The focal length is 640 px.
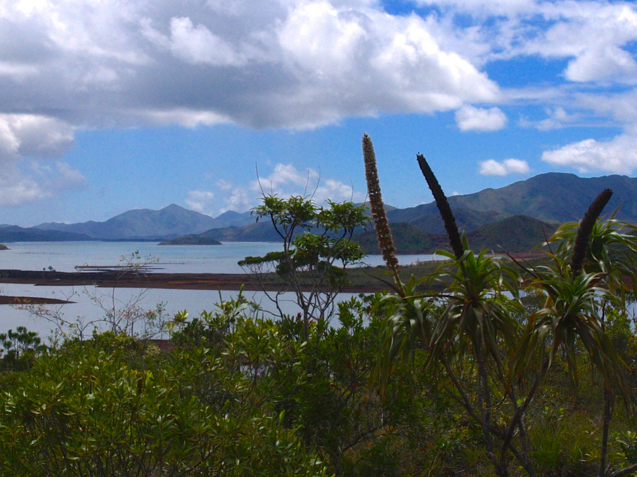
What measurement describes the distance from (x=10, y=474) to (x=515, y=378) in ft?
9.77

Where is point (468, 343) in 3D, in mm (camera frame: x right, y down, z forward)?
(905, 631, 3966)

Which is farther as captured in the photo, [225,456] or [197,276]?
[197,276]

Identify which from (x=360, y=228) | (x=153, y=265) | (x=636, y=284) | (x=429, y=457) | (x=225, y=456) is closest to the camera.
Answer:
(x=225, y=456)

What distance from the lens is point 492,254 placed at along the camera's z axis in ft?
12.7

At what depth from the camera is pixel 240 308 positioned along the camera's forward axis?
554 centimetres

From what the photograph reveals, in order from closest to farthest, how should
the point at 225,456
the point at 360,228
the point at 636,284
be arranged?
the point at 225,456, the point at 636,284, the point at 360,228

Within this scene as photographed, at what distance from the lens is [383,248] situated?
13.3ft

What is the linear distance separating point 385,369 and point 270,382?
1.33 m

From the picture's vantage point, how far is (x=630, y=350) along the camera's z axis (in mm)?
13517

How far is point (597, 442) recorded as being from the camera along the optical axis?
8779 millimetres

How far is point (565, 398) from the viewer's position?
41.6 feet

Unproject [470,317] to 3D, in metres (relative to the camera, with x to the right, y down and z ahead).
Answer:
(0.87, 0.45, 3.73)

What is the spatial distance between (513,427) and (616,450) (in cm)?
300

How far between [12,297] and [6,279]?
19798mm

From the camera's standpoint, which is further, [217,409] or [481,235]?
[481,235]

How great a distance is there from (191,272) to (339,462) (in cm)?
6752

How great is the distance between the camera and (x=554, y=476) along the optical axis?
849cm

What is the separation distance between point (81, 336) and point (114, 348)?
6.73 m

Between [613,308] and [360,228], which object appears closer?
[613,308]

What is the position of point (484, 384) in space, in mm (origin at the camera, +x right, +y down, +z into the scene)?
(1002, 878, 3977)

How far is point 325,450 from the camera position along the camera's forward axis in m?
6.84

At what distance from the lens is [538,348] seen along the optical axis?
3.84 meters
